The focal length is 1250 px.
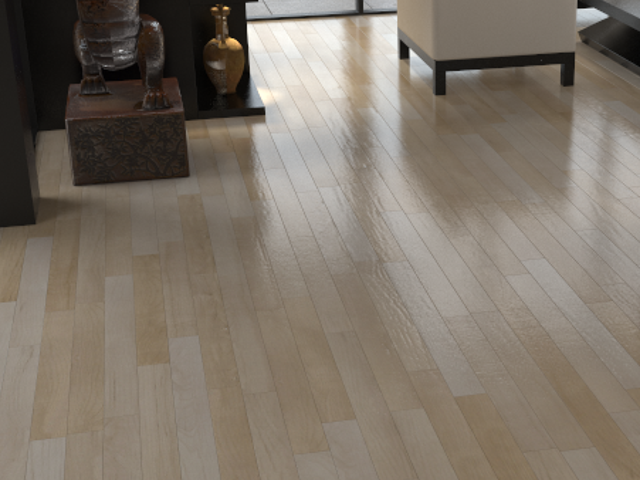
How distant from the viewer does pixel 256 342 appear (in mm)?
4055

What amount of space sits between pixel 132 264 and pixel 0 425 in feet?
4.05

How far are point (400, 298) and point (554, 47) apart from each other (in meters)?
3.08

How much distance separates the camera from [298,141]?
20.4 feet

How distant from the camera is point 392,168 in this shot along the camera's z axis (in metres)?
5.74

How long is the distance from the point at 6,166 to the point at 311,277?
4.60 feet

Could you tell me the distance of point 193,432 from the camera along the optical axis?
353cm

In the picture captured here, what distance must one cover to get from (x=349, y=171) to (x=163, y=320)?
1.71 meters

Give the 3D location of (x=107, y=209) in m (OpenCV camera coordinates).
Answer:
(-0.89, -0.13, 5.35)

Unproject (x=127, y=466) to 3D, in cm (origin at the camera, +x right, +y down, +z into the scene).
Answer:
(-51, 61, 337)

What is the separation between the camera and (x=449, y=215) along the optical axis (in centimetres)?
512

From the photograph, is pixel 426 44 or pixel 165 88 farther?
pixel 426 44

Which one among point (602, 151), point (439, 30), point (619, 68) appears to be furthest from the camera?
point (619, 68)

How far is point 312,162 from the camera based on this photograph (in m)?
5.86

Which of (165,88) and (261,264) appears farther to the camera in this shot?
(165,88)

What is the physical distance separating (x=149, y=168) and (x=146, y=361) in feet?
6.11

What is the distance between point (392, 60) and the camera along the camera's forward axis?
7795mm

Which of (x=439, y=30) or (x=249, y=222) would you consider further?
(x=439, y=30)

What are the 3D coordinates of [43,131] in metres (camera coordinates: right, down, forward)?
(-1.40, -0.55, 6.54)

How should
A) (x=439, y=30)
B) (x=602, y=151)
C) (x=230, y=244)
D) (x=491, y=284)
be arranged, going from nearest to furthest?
(x=491, y=284) → (x=230, y=244) → (x=602, y=151) → (x=439, y=30)

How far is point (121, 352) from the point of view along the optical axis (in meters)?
4.03

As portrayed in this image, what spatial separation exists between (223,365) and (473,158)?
2307 millimetres

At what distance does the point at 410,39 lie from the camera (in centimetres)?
744
